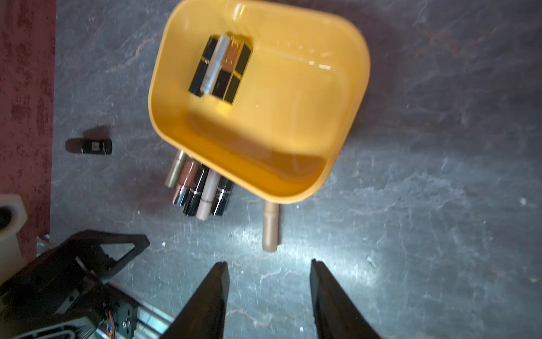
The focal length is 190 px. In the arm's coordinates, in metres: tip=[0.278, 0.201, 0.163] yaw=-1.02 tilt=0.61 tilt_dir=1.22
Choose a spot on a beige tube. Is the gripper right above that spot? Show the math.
Beige tube: pixel (270, 227)
Going straight down, the gripper lands at: (317, 209)
Offset right in the image ≈ -0.056 m
Offset up in the image ≈ -0.022 m
Image right, in the arm's axes = (cos(yaw), sin(yaw)) = (cos(-1.02), sin(-1.02)) = (0.523, -0.852)
Image up, in the arm's axes = (-sin(yaw), cos(yaw)) = (0.852, 0.523)
Move = offset right × image right + offset up × image up = -0.056 × (0.523, -0.852) + (-0.022) × (0.852, 0.523) = (-0.048, 0.036) m
Target = tip + move = (0.278, 0.201) + (-0.048, 0.036) = (0.230, 0.237) m
Distance to move = √((-0.048)² + 0.036²) = 0.060 m
Lined up (within 0.02 m)? 0.060 ≥ 0.02, so no
